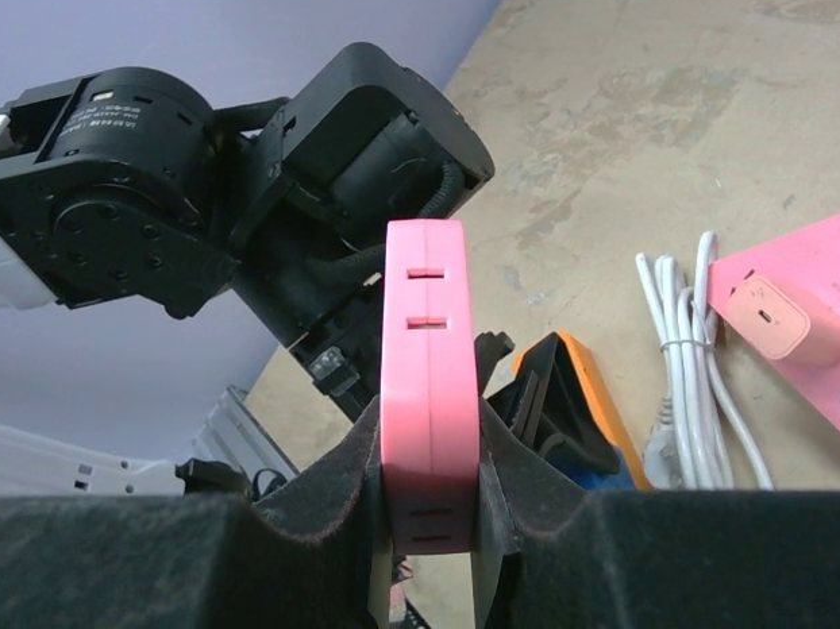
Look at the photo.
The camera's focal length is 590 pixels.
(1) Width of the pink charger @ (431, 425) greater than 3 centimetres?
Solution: no
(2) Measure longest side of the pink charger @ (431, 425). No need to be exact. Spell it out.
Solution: seven centimetres
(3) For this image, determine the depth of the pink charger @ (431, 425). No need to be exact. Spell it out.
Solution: ten centimetres
